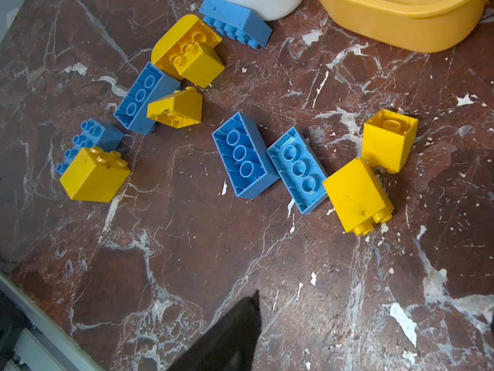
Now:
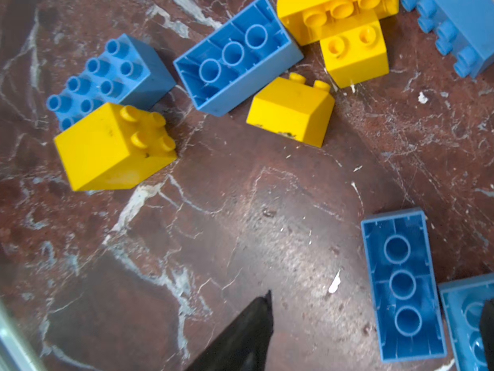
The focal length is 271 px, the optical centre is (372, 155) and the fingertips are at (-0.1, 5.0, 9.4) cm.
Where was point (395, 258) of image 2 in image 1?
[233, 143]
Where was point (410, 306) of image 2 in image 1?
[246, 161]
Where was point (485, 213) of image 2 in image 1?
[289, 106]
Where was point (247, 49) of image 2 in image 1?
[146, 89]
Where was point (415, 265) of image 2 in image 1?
[245, 140]
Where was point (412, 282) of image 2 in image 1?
[244, 149]
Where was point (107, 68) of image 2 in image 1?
[84, 137]
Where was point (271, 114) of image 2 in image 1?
[156, 106]
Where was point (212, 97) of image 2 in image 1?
[133, 119]
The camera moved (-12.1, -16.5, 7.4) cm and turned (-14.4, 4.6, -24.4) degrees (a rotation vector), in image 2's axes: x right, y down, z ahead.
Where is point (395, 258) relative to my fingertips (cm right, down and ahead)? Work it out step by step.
Same point in image 1: (233, 143)
Lens distortion: small
Corrected for the turn = (233, 143) rotated by (14.4, -4.6, 24.4) degrees = (228, 2)
Shift in y = 2 − 258 = -256 px
Pixels from centre = 2 − 155 = -153 px
Depth = (focal length × move down − pixels from centre × move ahead) / shift = (271 × (-16.5) − (-153) × 7.4) / (-256) = (-4471.5 − (-1132.2)) / (-256) = -3339.3 / (-256) = 13.0 cm
Right of the camera ≈ 1.1 cm
Down from the camera ≈ 4.6 cm
Offset = (right, down, depth) − fingertips = (1.1, 4.6, 13.0) − (-0.1, 5.0, 9.4) = (1.2, -0.4, 3.6) cm
Between the fingers? no
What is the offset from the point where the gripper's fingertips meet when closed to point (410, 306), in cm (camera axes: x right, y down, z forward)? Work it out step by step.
Same point in image 1: (246, 161)
Lens distortion: small
Corrected for the turn = (246, 161) rotated by (14.4, -4.6, 24.4) degrees = (236, 29)
Shift in y = 29 − 306 = -277 px
Pixels from centre = 29 − 155 = -126 px
Depth = (focal length × move down − pixels from centre × move ahead) / shift = (271 × (-16.5) − (-126) × 7.4) / (-277) = (-4471.5 − (-932.4)) / (-277) = -3539.1 / (-277) = 12.8 cm
Right of the camera ≈ 1.8 cm
Down from the camera ≈ 6.7 cm
Offset = (right, down, depth) − fingertips = (1.8, 6.7, 12.8) − (-0.1, 5.0, 9.4) = (1.9, 1.7, 3.4) cm
Between the fingers? no
